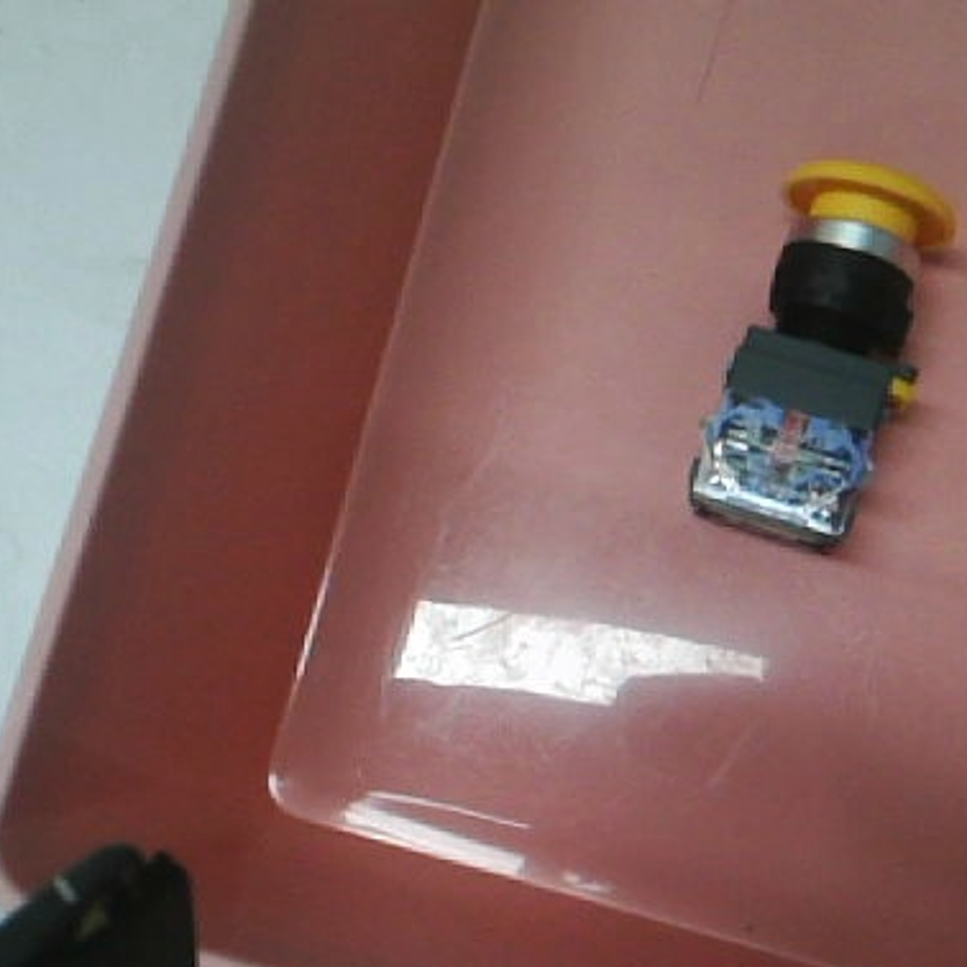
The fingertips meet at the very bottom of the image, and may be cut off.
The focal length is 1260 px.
gripper tip distance to the button at (822,356) (cm) = 18
